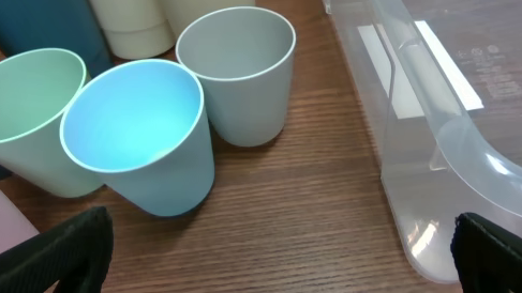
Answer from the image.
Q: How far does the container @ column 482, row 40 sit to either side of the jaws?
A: Just about 19.1 cm to the right.
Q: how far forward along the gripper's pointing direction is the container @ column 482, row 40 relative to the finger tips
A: Roughly 25.7 cm ahead of the tips.
